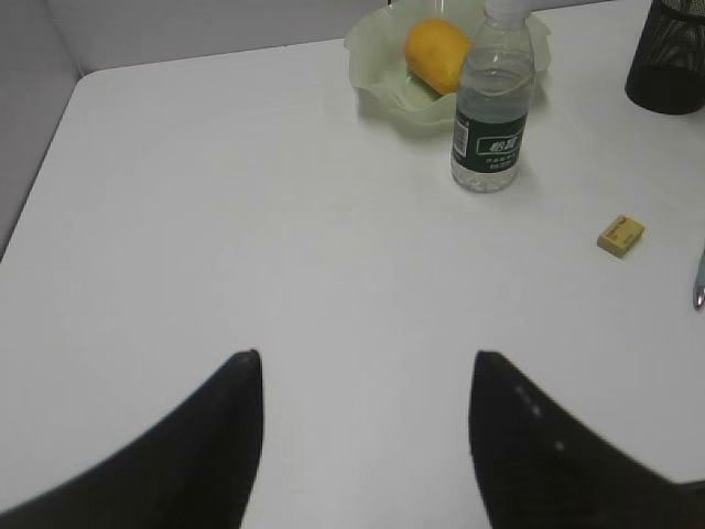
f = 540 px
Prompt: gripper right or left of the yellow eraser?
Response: left

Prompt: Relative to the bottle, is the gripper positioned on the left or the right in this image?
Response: left

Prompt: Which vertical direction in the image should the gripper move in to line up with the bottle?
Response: up

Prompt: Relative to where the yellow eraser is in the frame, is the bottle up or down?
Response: up

